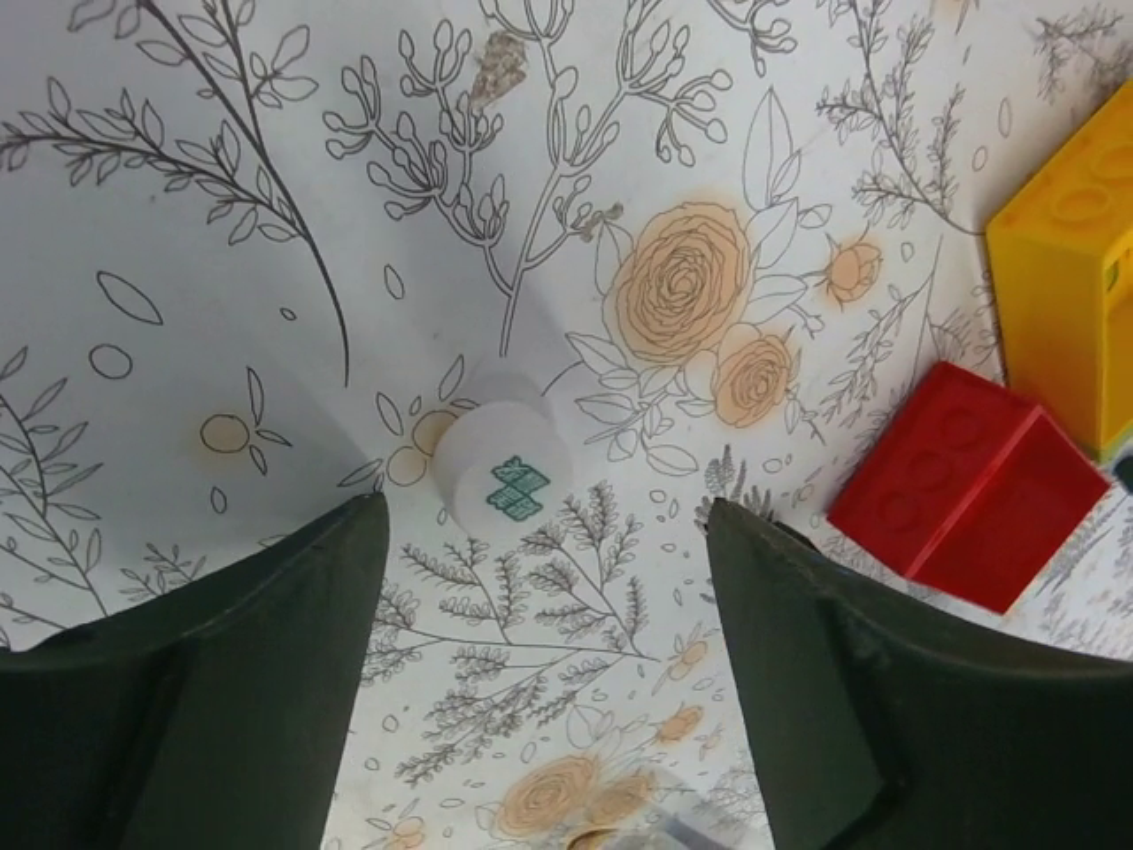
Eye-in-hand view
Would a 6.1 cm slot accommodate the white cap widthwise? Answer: Yes.
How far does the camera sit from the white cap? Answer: About 14.7 cm.
